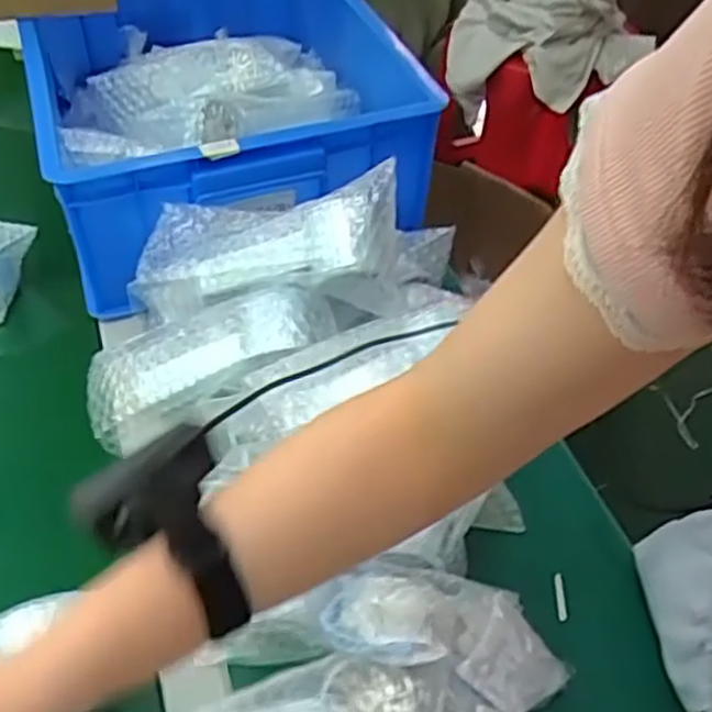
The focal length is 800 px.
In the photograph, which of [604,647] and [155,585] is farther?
[604,647]

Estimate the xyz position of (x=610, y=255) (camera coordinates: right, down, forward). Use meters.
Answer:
(0.078, -0.031, 0.256)

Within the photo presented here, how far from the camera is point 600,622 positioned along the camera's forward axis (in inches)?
21.43

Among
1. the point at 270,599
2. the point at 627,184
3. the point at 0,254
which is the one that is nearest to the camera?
the point at 627,184

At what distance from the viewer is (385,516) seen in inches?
14.16

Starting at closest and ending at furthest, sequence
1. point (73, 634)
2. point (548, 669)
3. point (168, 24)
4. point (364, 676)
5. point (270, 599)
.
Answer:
point (73, 634)
point (270, 599)
point (364, 676)
point (548, 669)
point (168, 24)

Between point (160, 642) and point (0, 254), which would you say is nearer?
point (160, 642)

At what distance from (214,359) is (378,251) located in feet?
0.471

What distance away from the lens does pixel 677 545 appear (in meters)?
0.506

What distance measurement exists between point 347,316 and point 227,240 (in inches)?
4.52

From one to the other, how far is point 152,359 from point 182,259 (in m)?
0.085

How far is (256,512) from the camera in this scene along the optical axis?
0.345 metres

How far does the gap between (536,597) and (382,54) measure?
0.552 meters

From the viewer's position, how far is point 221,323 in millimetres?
604

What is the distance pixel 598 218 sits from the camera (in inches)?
10.22

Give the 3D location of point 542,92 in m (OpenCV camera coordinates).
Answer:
(0.313, -0.448, 1.404)

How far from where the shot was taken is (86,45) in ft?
2.810

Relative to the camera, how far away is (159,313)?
2.193 feet

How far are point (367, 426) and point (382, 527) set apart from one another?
0.052 m

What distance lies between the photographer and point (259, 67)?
79.4 centimetres

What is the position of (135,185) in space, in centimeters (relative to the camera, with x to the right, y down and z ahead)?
(-17.9, -13.8, 63.5)

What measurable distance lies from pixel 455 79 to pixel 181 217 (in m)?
0.958
